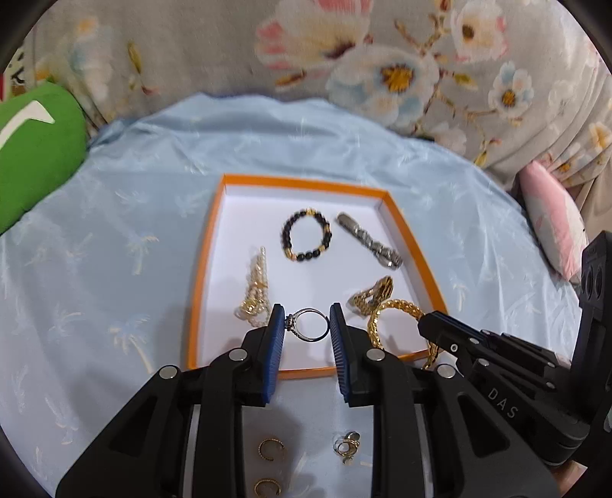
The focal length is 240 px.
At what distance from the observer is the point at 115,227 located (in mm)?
197

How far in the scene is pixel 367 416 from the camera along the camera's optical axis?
0.14 meters

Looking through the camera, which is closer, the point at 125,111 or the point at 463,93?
the point at 125,111

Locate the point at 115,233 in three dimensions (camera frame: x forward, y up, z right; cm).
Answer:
(19.4, 1.7, -20.7)

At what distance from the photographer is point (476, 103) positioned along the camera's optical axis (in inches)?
13.65

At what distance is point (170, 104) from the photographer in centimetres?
31.6

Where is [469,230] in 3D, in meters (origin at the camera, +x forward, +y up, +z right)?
(0.317, 0.030, 0.266)

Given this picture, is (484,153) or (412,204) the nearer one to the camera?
(412,204)

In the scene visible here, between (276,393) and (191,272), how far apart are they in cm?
12.5

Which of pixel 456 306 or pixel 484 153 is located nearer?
pixel 456 306

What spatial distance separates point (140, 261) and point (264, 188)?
6.21 inches

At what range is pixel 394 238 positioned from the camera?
269 mm

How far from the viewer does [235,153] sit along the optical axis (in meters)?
0.32

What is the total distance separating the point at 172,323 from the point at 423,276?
0.23 meters

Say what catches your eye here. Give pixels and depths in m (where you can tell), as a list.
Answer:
- orange tray (215, 246): 0.211 m
- pale blue cloth (134, 237): 0.197 m
- silver watch (368, 239): 0.256 m
- silver ring (308, 325)
- pearl strand (256, 285)
- black bead bracelet (306, 239)

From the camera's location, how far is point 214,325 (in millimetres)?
165

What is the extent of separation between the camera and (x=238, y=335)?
0.17m

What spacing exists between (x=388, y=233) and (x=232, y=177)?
7.73 inches
